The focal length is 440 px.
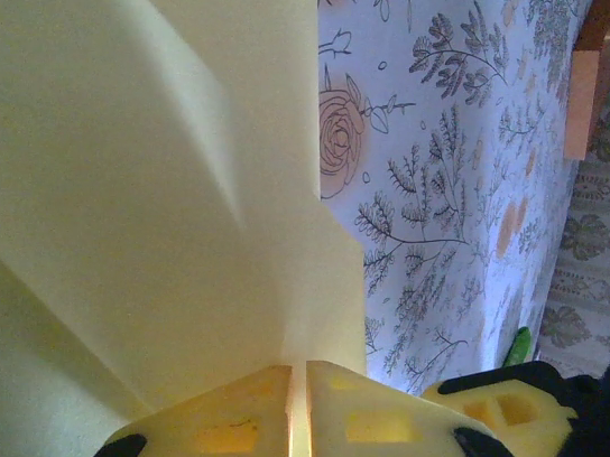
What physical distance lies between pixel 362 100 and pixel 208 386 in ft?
0.253

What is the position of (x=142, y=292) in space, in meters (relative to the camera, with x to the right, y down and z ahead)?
(-0.026, 0.010, 0.069)

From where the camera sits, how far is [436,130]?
15.5cm

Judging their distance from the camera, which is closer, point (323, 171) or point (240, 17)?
point (240, 17)

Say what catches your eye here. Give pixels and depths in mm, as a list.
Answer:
- paper plane [131, 179]: 63 mm

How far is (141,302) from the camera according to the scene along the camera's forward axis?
6.9 centimetres

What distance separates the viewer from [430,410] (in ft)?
0.228

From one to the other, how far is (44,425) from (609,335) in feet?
2.458

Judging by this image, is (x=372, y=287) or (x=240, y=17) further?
(x=372, y=287)

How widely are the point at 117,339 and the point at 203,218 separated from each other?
24 millimetres

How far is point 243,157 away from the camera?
0.080 meters

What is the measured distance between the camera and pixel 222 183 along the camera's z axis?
77 mm

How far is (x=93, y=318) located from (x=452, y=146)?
0.487 ft

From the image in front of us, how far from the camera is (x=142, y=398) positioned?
7.3cm

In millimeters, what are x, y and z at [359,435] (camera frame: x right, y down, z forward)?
(9, 34, 72)

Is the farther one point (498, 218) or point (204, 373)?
point (498, 218)

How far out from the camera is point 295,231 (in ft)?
0.319

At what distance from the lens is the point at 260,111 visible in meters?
0.081
